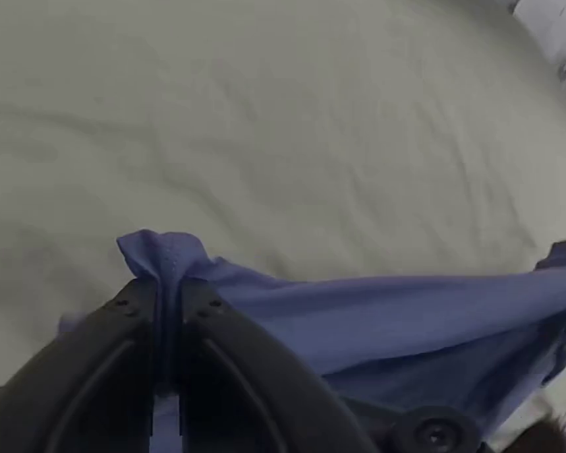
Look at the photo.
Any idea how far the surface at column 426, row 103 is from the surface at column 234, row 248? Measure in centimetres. ~37.4cm.
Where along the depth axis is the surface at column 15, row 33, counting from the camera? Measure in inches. ~9.6in.
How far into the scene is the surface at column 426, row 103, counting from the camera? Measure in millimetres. ~507mm.
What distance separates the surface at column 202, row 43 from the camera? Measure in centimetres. ~34.5cm.
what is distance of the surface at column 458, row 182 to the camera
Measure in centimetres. ~47.6cm.
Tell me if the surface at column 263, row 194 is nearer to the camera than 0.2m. Nope.
